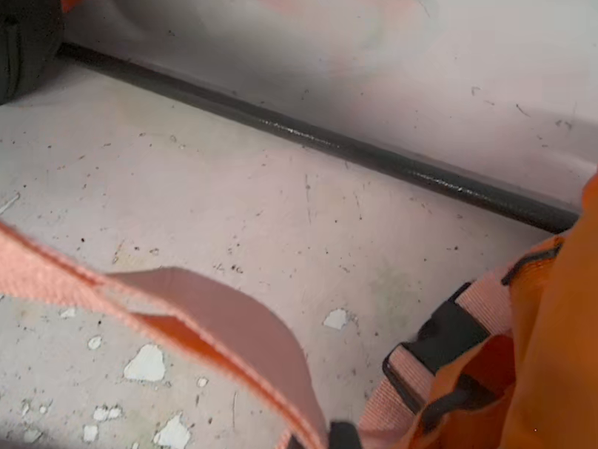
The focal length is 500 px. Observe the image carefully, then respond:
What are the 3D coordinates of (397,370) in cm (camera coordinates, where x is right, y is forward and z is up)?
(4.6, 24.1, -6.1)

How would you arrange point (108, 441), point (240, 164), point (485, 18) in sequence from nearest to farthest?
point (108, 441) < point (240, 164) < point (485, 18)

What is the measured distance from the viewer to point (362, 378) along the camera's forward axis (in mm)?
254

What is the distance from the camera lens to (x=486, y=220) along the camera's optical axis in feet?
0.90

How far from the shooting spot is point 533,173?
0.28 metres

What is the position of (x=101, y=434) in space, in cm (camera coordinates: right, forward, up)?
(-9.6, 25.9, -9.3)

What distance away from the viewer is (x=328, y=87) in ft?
1.04

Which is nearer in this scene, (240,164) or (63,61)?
(240,164)

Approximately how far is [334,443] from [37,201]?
10.88 inches

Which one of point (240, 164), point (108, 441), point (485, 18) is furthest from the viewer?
point (485, 18)

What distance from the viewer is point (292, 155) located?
11.83 inches

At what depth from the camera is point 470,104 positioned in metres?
0.30

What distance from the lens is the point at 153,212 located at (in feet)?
0.97

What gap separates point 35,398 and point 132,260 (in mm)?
77

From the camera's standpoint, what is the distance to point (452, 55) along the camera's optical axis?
0.32 metres

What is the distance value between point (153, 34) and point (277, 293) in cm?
19.8

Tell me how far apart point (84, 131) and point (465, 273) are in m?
0.25

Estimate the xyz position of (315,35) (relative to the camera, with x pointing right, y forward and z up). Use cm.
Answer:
(1.2, 33.1, 12.2)

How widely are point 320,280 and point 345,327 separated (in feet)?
0.09

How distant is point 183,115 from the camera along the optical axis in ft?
1.04

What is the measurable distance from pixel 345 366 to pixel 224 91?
0.575 ft

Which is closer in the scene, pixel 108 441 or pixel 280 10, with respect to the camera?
pixel 108 441

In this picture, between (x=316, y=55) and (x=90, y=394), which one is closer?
(x=90, y=394)
